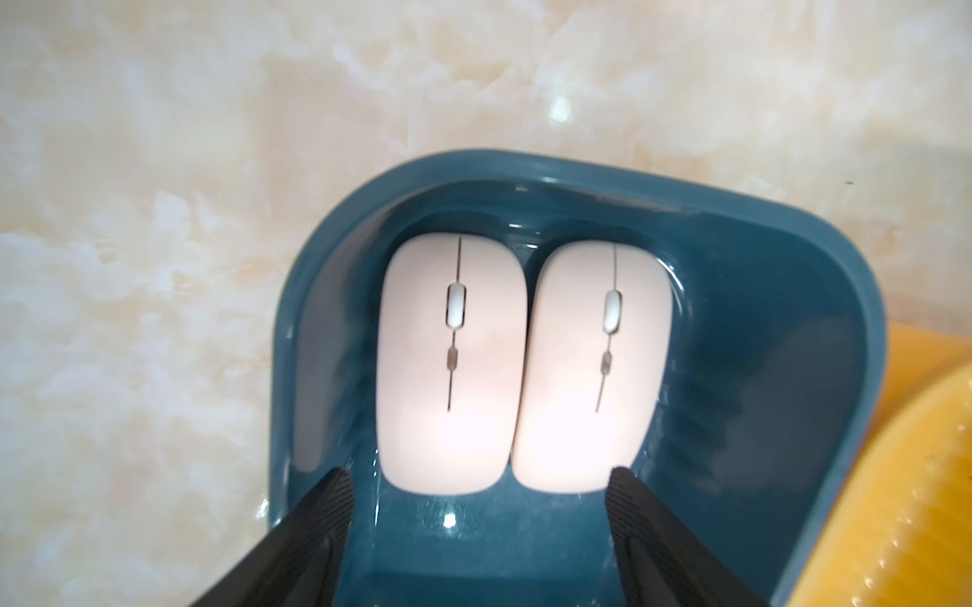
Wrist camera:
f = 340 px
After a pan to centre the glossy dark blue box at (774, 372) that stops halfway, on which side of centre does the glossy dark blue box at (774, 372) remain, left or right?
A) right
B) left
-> A
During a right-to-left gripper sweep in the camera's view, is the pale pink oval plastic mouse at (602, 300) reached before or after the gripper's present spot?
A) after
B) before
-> B
